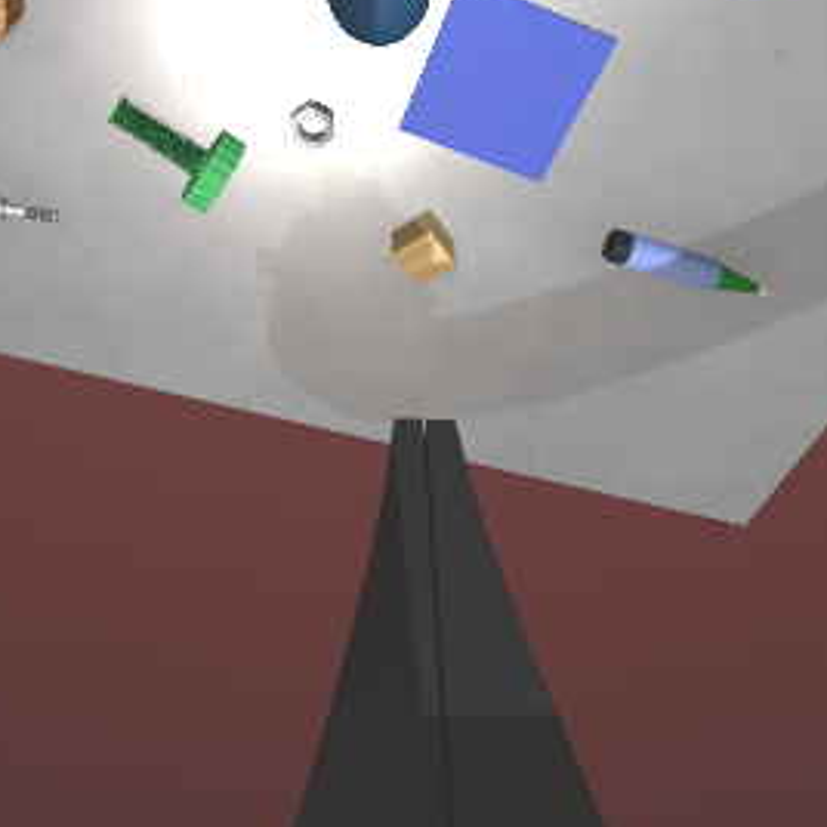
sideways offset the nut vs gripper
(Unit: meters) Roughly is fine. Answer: 0.04 m left
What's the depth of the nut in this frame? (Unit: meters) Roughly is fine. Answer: 0.41 m
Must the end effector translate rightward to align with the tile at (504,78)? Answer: yes
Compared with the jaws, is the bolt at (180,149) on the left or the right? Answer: left
